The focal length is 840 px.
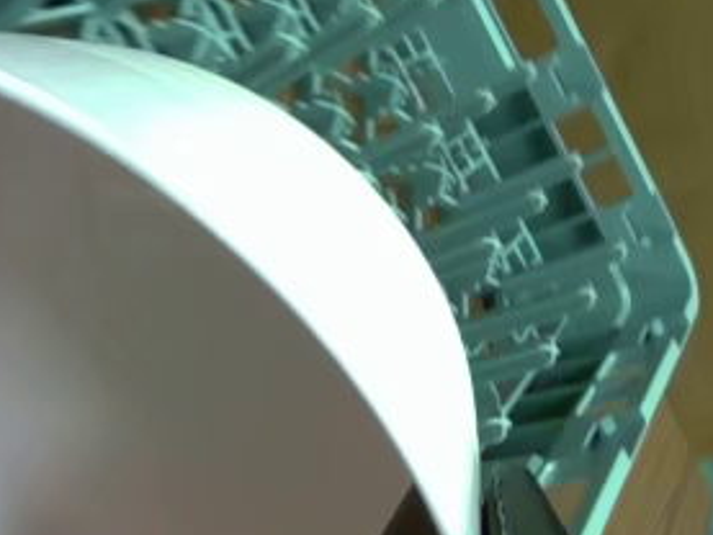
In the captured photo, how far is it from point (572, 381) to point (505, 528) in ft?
1.089

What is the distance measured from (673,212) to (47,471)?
45.1 cm

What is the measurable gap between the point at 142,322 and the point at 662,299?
0.339 m

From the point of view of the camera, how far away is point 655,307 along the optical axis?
41.9cm

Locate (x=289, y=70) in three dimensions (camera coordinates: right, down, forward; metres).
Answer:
(-0.029, -0.090, 0.381)

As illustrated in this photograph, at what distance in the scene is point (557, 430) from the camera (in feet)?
1.186

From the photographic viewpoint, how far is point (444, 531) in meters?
0.072

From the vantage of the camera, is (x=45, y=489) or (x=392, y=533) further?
(x=45, y=489)

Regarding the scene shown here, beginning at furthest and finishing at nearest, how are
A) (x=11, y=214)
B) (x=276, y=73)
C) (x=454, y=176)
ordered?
(x=454, y=176), (x=276, y=73), (x=11, y=214)

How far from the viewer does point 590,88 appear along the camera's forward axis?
1.402 ft

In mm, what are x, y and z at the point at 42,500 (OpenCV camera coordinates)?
(-52, 39, 154)

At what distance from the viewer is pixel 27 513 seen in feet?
0.503

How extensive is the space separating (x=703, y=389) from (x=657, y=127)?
197mm

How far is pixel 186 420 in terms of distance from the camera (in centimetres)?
14.8

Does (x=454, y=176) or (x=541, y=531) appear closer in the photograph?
(x=541, y=531)

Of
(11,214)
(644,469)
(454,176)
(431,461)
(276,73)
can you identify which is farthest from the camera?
(644,469)

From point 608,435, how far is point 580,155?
0.563ft

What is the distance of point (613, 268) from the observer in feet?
1.429

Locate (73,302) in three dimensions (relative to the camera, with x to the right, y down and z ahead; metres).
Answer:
(-0.045, 0.005, 0.145)

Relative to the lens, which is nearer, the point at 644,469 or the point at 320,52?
the point at 320,52

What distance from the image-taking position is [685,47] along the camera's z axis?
1.521ft

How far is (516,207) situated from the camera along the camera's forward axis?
0.435m

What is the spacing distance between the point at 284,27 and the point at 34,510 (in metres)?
0.276
